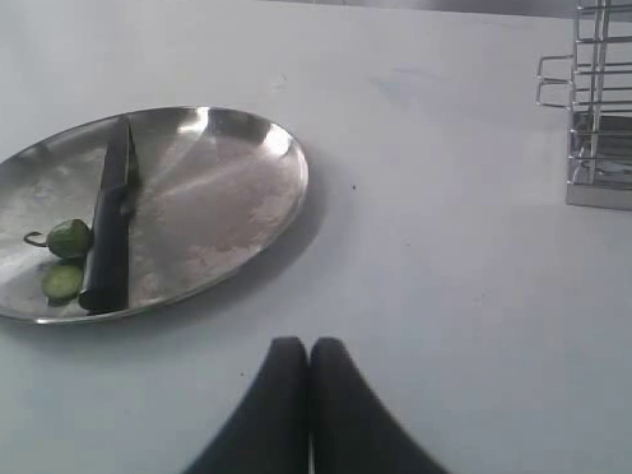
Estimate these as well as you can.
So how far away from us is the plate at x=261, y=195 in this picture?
45 cm.
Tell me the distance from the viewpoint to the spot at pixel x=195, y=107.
53 cm.
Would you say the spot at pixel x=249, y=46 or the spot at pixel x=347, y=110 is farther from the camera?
The spot at pixel x=249, y=46.
